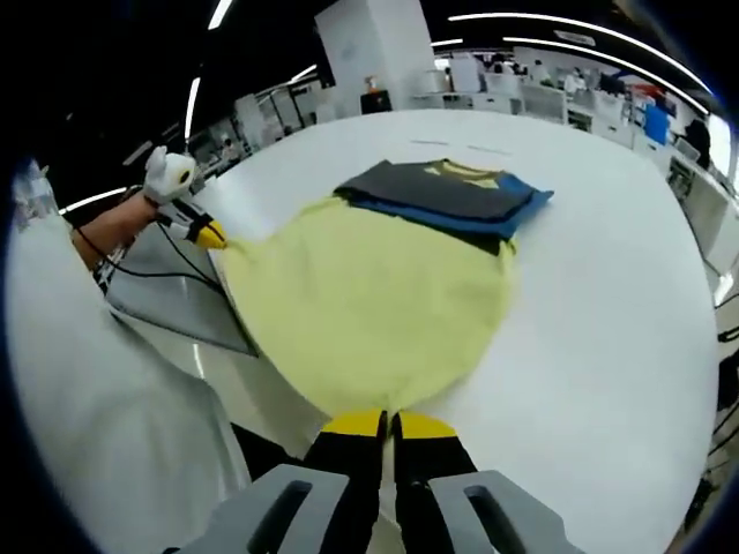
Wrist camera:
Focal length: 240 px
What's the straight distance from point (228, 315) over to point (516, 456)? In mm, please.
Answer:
Estimated: 341 mm.
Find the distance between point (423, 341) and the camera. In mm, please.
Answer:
182 mm, roughly.
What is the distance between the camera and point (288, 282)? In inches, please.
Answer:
It's about 10.6 in away.
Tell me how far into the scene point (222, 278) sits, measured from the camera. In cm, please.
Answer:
It's roughly 33.7 cm from the lens.
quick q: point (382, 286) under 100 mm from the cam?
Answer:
no
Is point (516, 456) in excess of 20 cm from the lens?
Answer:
no
